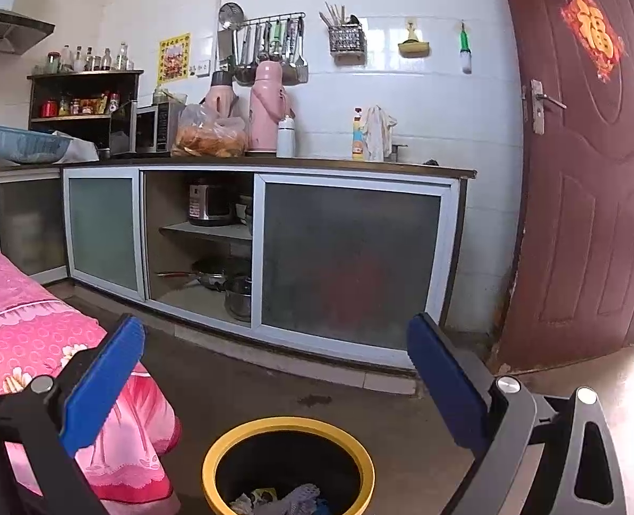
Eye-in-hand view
Let me know the depth of the spot at pixel x=58, y=259. (Unit: m)

1.36 m

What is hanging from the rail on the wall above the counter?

Several kitchen utensils, such as ladles and spatulas, are hanging from the rail.

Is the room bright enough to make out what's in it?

Yes, it's fairly evenly lit

What's the camera depth reading for the spot at pixel x=170, y=293? (Unit: m)

1.37 m

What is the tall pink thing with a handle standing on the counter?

A thermos flask

Does the spot at pixel x=158, y=53 appear closer to the camera than the yellow-rimmed bin located at x=288, y=488 in this picture?

no

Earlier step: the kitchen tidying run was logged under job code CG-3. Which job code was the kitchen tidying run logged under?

It was logged under job code CG-3.

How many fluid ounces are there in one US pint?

There are 16 US fluid ounces in one US pint.

